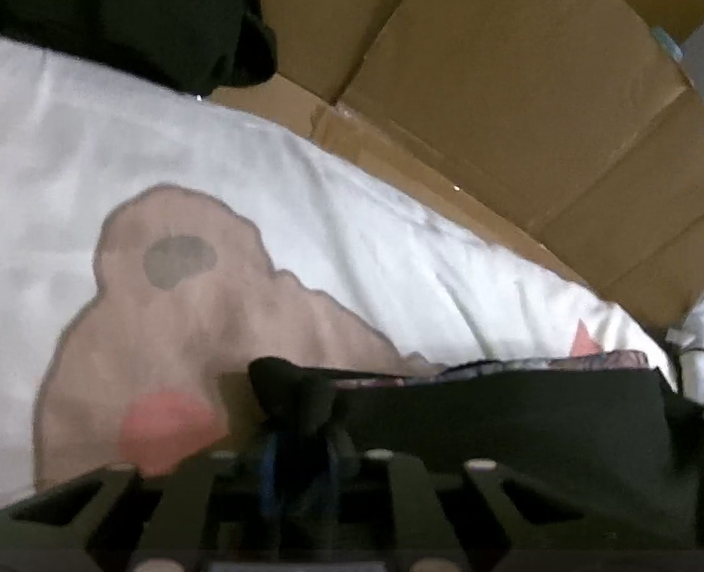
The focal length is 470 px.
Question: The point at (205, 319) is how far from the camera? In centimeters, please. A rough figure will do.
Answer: 17 cm or so.

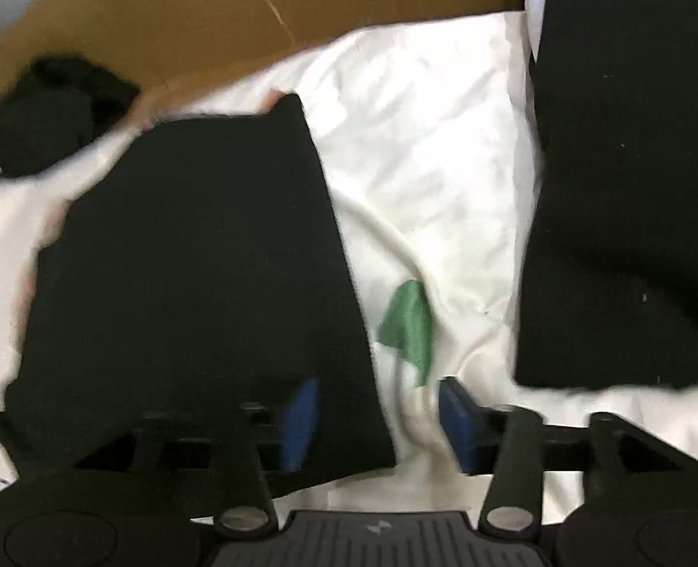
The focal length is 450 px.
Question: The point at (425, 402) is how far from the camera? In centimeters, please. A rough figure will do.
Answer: 20 cm or so.

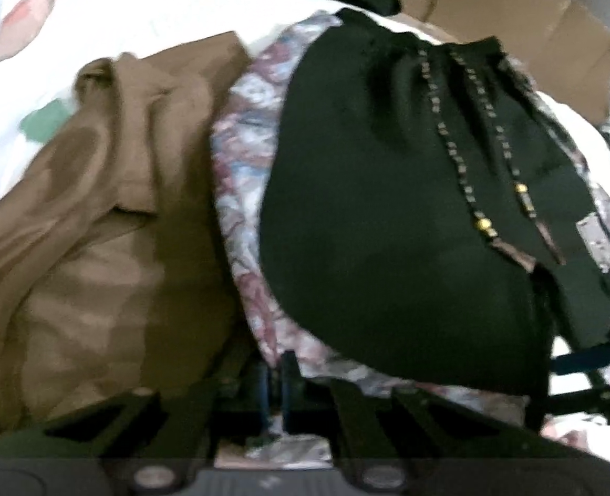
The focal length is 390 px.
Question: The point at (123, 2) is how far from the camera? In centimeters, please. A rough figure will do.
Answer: 33 cm or so.

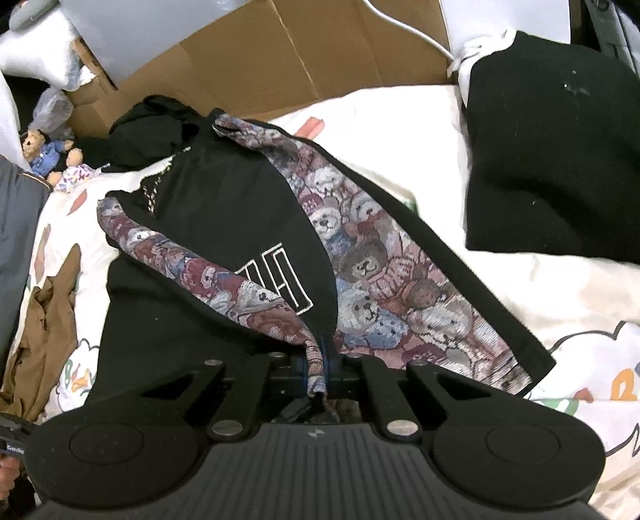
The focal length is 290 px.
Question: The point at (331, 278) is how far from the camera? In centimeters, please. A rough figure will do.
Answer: 23 cm or so.

